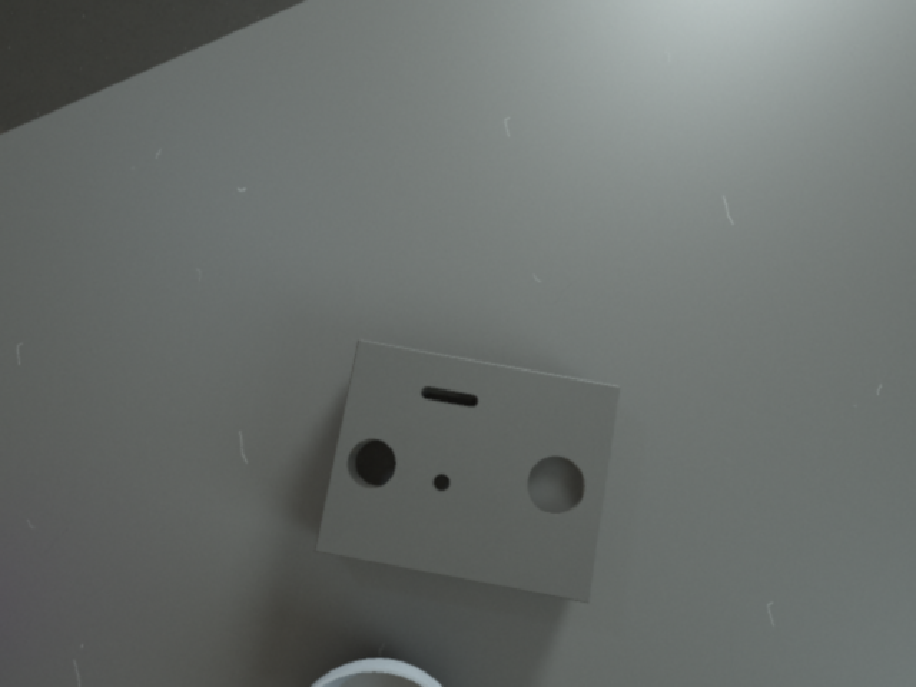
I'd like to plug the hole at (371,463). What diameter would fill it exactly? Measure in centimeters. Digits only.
1.9
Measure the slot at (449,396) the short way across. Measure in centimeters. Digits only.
0.5
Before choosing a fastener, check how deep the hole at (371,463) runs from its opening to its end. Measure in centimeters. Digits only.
2.2
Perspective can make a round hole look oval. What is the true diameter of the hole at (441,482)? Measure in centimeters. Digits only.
0.7
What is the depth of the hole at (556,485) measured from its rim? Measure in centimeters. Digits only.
0.5
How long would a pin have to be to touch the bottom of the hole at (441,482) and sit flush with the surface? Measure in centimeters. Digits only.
0.7
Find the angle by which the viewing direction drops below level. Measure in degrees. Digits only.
81
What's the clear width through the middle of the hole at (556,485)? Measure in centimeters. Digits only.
2.3
